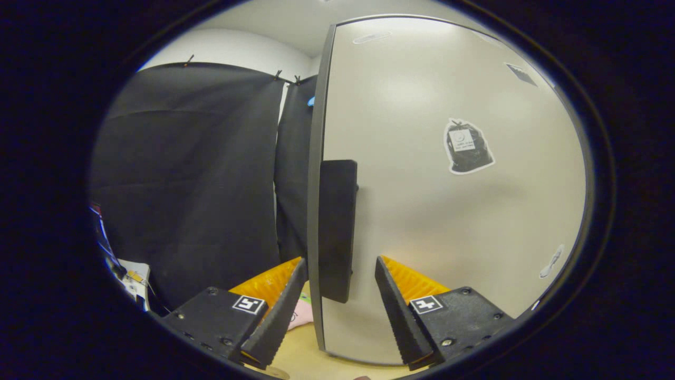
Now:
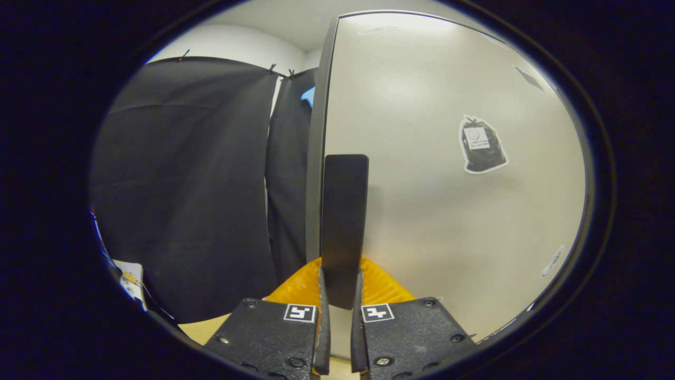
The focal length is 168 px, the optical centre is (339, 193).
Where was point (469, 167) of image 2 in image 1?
[454, 168]
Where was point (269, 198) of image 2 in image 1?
[278, 202]
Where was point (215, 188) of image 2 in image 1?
[225, 192]
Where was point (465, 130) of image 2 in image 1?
[450, 132]
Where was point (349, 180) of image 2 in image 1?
[340, 184]
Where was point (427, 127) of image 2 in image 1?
[417, 132]
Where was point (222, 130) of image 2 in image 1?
[231, 136]
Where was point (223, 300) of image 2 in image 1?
hidden
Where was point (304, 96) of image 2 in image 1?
[310, 102]
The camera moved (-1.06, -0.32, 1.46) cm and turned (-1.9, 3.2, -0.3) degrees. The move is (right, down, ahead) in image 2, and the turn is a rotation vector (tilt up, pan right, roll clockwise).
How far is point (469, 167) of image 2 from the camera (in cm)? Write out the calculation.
Same point in image 1: (454, 168)
Lens distortion: too large to triangulate
Depth ≈ 10.0 cm
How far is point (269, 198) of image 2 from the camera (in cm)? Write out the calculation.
Same point in image 1: (278, 202)
Lens distortion: small
With the camera's turn undone = (278, 202) rotated by (1.9, -3.2, 0.3) degrees = (267, 196)
Shift in x = 267 − 269 = -2 px, too small to triangulate
Depth ≈ 94.6 cm
